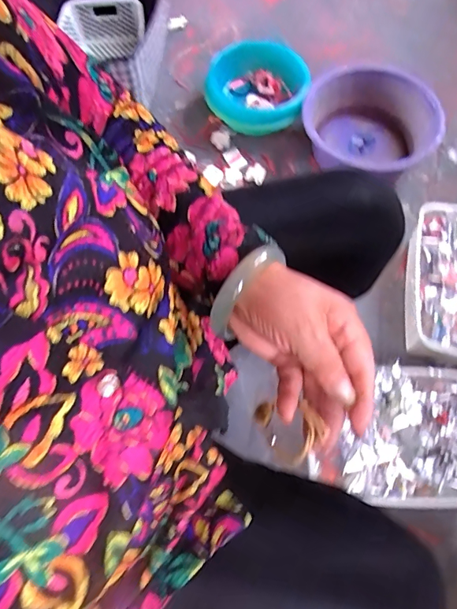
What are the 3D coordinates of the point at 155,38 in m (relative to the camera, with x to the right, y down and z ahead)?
(-0.192, -0.704, 1.165)

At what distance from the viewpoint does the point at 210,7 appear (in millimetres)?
1401

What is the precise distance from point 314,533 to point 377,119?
97.8cm

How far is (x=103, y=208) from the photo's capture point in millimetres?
247

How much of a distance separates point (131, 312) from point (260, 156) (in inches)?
34.00

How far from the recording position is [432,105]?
3.192ft

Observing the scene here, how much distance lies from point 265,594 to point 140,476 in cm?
20.5

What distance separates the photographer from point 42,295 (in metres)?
0.203

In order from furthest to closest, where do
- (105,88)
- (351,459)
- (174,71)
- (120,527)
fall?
(174,71)
(351,459)
(105,88)
(120,527)

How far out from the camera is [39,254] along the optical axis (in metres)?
0.205

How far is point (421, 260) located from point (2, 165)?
765 millimetres

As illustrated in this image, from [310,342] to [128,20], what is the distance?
126.1 centimetres

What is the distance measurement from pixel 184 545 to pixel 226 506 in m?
0.045

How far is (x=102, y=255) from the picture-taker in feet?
0.778

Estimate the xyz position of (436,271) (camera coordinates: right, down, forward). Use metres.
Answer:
(0.373, -0.059, 0.794)

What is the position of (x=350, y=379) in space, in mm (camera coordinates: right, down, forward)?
(80, 49, 289)

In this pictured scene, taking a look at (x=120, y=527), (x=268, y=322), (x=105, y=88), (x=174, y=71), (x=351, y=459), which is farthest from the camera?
(x=174, y=71)

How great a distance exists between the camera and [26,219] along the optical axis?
0.197 m

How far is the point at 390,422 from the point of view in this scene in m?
0.669

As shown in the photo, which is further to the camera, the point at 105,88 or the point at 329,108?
the point at 329,108

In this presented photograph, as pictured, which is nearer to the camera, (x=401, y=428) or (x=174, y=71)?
(x=401, y=428)

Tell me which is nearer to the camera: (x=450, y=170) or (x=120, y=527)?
(x=120, y=527)

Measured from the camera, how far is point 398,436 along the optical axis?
0.667 m
